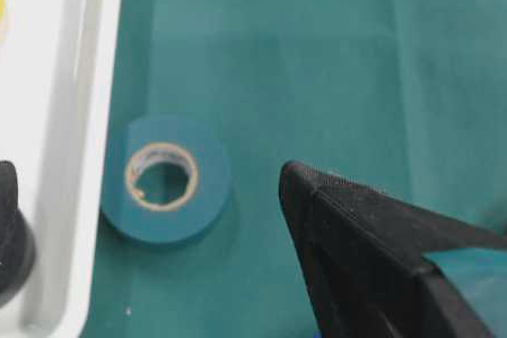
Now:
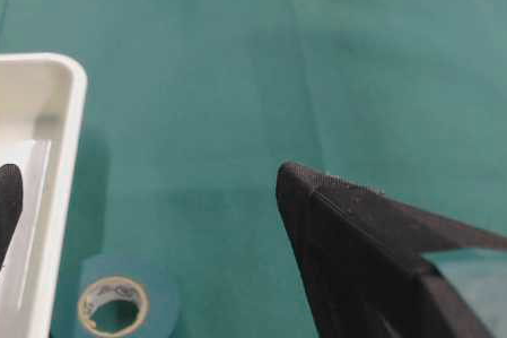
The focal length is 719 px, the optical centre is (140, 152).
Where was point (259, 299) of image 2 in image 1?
[313, 168]
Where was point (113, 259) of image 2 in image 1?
[161, 122]
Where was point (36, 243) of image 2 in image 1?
[78, 97]
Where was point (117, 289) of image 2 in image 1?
[166, 155]
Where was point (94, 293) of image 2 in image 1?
[141, 158]
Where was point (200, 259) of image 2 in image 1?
[253, 120]
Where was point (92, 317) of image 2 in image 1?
[138, 181]
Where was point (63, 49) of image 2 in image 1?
out of view
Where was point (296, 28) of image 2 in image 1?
out of view
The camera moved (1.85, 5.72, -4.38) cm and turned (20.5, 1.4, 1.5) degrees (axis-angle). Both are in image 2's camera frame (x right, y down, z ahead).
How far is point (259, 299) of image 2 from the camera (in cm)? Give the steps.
Same point in image 1: (313, 168)
Lens distortion: small
With the camera's turn undone = (313, 168) rotated by (-20.5, -1.4, -1.5) degrees = (311, 433)
Parallax in y = 433 - 299 = 134 px
Pixels from centre = 433 - 152 = 281 px
Depth = (focal length * move down - pixels from centre * move ahead) / parallax = (719 * 5.72 - 281 * (-4.38)) / 134 = (4112.68 - (-1230.78)) / 134 = 5343.46 / 134 = 39.9 cm
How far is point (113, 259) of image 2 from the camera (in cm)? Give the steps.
Same point in image 1: (161, 122)
Lens distortion: small
With the camera's turn undone = (161, 122) rotated by (-20.5, -1.4, -1.5) degrees = (147, 387)
Parallax in y = 387 - 259 = 128 px
Pixels from centre = 387 - 152 = 235 px
Depth = (focal length * move down - pixels from centre * move ahead) / parallax = (719 * 5.72 - 235 * (-4.38)) / 128 = (4112.68 - (-1029.3)) / 128 = 5141.98 / 128 = 40.2 cm
